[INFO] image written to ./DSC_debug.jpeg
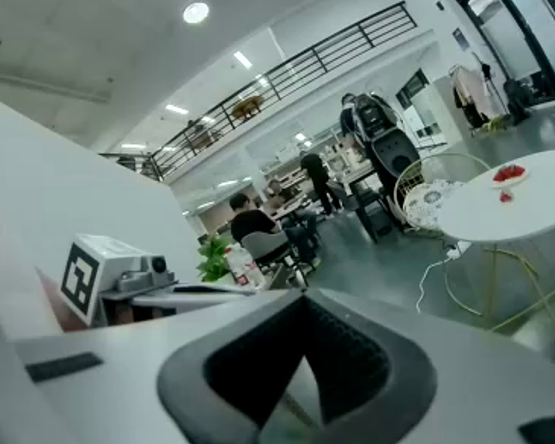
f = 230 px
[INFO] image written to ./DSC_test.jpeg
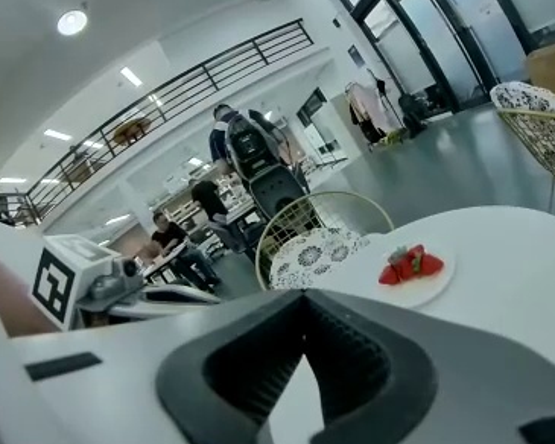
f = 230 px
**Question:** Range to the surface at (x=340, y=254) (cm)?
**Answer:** That's 88 cm.

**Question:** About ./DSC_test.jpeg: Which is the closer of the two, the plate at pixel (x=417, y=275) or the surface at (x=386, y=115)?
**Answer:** The plate at pixel (x=417, y=275) is closer to the camera.

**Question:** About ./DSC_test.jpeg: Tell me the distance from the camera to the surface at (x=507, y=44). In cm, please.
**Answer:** About 149 cm from the camera.

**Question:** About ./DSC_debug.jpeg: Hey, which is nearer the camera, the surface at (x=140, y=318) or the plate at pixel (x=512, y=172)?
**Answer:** It looks like the surface at (x=140, y=318) is nearer.

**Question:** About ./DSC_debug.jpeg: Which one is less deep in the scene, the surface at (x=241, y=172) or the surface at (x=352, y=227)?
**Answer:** Closer: the surface at (x=352, y=227)

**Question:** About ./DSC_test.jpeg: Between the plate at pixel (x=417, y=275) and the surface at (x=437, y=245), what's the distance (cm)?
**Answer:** It comes to 8 cm.

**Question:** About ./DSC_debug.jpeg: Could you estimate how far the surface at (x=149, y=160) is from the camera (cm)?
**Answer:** I'd estimate 599 cm.

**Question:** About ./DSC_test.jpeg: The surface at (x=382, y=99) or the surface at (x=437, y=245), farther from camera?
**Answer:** That would be the surface at (x=382, y=99).

